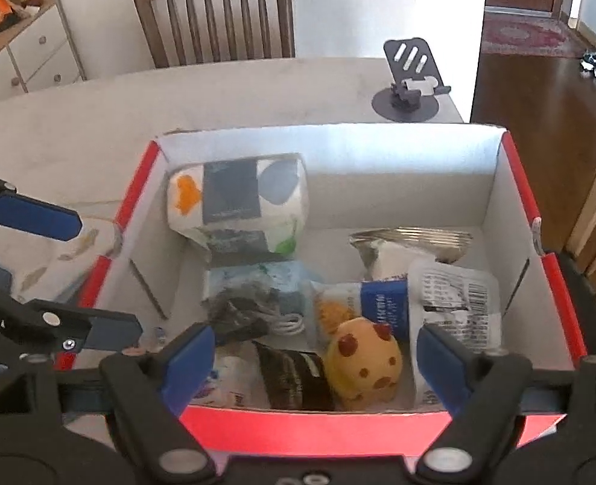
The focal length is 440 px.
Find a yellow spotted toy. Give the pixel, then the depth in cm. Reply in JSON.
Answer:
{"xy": [365, 360], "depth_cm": 24.2}

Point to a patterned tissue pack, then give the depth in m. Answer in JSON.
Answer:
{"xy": [237, 200], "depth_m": 0.330}

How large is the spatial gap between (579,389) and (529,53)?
8.516 feet

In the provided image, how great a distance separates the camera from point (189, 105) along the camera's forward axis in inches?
22.48

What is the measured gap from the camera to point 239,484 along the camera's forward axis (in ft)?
0.176

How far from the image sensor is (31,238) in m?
0.439

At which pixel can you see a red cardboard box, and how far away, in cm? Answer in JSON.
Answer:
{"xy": [302, 424], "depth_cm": 19.7}

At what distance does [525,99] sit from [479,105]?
0.843 feet

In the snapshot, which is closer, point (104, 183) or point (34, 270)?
point (34, 270)

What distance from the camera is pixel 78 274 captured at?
40.0 cm

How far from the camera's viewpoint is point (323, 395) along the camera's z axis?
271 millimetres

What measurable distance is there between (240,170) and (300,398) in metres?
0.175

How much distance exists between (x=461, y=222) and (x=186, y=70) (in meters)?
0.478

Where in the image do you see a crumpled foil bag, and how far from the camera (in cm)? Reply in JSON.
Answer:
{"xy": [405, 246], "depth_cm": 32.3}

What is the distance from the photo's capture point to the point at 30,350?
13.1 centimetres

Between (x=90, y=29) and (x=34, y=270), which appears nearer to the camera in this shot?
(x=34, y=270)

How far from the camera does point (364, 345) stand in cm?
24.4

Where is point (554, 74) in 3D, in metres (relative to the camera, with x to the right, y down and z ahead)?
(1.335, -0.870, 1.954)

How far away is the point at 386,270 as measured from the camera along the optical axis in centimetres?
30.9

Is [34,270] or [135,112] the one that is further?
[135,112]

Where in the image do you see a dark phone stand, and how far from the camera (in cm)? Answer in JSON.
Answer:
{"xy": [411, 80], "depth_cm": 46.7}

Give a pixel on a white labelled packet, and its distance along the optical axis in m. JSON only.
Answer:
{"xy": [454, 297], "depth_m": 0.281}

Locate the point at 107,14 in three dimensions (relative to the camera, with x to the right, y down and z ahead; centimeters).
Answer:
(-60.0, -69.8, 117.5)
